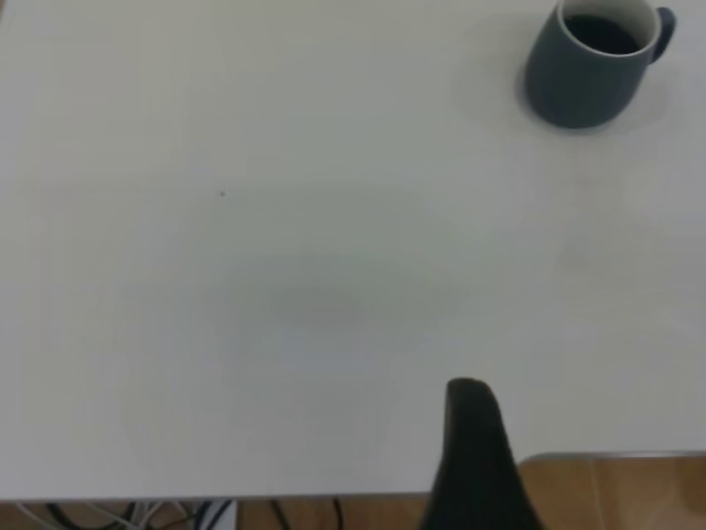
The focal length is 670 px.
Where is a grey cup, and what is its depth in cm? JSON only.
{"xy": [579, 83], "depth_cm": 53.8}
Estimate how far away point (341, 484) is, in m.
0.464
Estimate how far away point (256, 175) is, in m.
0.569
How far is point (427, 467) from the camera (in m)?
0.096
